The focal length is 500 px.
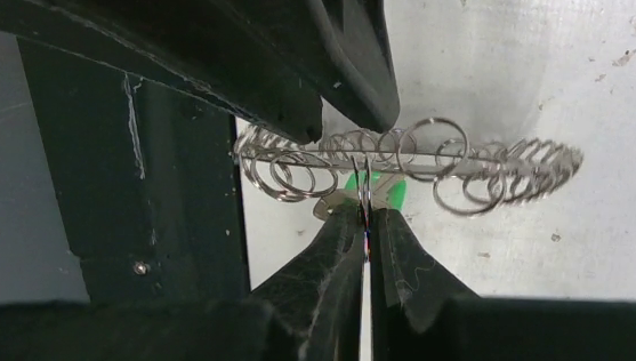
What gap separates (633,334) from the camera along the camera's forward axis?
3.1 cm

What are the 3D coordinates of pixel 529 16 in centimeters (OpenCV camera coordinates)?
(10.5, -8.2, 23.2)

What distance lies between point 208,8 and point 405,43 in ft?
0.571

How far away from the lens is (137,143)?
1.074 ft

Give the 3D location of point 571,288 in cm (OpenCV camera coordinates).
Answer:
(15.5, 6.6, 29.1)

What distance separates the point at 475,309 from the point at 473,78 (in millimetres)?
240

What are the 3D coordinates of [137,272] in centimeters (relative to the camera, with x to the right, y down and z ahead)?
(-12.7, 6.5, 37.4)

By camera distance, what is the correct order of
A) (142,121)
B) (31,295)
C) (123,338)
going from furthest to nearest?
(31,295) → (142,121) → (123,338)

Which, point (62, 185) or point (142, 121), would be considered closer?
point (142, 121)

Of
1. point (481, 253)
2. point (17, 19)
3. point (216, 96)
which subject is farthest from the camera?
point (481, 253)

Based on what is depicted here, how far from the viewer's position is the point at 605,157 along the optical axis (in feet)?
0.823

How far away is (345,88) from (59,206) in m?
0.327

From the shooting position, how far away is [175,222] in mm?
347

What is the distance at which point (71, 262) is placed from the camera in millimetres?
390

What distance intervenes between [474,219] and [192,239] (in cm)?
18.8

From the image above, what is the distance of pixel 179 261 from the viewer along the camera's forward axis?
1.186ft

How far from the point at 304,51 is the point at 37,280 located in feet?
1.302

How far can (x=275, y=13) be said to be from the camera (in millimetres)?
76

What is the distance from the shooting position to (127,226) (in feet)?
1.181

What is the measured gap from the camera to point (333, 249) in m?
0.103

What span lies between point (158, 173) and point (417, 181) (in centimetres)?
16.7

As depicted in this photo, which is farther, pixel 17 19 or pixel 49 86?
pixel 49 86
